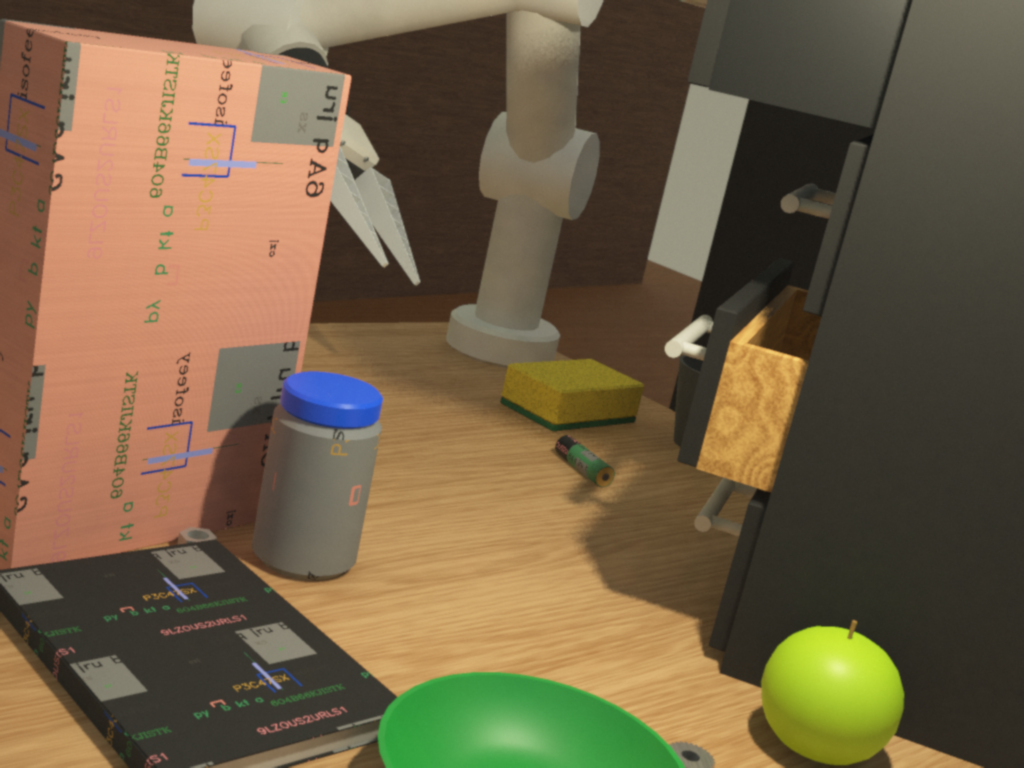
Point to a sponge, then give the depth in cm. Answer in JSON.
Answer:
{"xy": [571, 394], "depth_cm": 113.5}

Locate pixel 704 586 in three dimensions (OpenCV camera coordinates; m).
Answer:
(0.131, 0.138, 0.890)

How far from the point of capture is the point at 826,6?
68.9 cm

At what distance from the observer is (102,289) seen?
68.8 centimetres

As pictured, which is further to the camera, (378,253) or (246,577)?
(378,253)

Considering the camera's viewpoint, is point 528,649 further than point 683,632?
No

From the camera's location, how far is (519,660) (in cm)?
73.8

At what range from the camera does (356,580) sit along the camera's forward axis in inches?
31.10

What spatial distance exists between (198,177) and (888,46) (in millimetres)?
374

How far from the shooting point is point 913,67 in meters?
0.669

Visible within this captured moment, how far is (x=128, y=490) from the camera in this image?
0.748 metres

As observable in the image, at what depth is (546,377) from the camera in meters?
1.156

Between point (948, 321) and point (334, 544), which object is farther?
point (334, 544)

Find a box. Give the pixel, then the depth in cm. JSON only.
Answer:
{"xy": [150, 279], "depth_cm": 70.9}

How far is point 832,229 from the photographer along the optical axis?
71.0 cm

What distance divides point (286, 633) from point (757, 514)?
0.276 m

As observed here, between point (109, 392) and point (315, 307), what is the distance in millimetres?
4078

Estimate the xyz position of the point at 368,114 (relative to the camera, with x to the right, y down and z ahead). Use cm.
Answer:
(-51.7, -97.1, 470.5)

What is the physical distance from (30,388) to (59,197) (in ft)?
0.332
